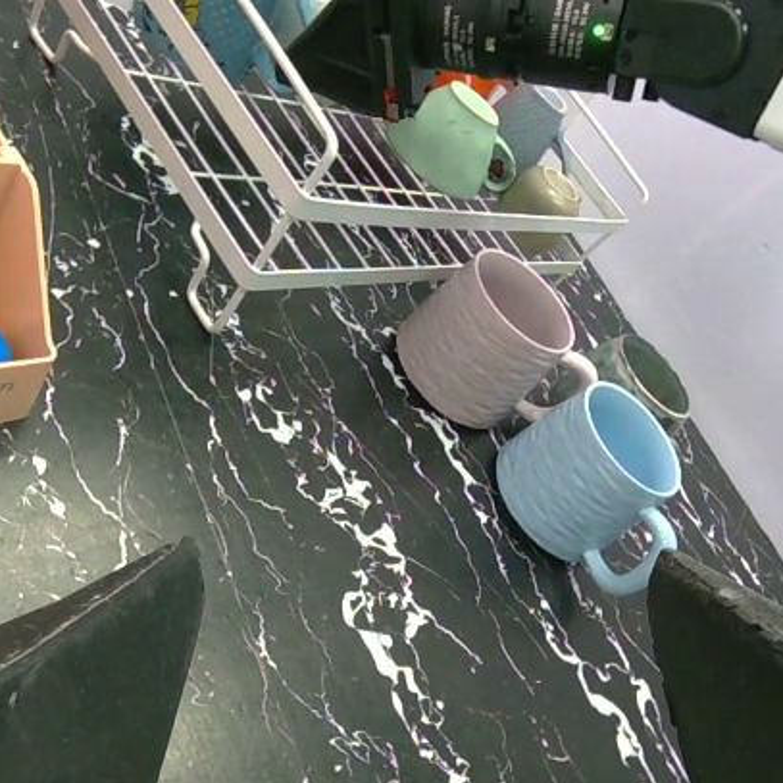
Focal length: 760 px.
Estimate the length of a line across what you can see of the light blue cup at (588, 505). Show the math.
Physical span ≈ 11.9 cm
Endpoints: (541, 545), (668, 439)
Span in pixels = √((668 − 541)² + (545 − 439)²) = 165 px
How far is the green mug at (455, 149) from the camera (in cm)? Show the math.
Physical span ≈ 7.5 cm
Endpoints: (422, 176), (497, 118)
Span in pixels = √((497 − 422)² + (176 − 118)²) = 95 px
Distance = focal length × physical span / span in pixels = 760 × 7.5 / 95 = 60.0 cm
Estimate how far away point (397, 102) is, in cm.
41.8
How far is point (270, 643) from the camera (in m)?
0.347
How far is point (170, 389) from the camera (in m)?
0.393
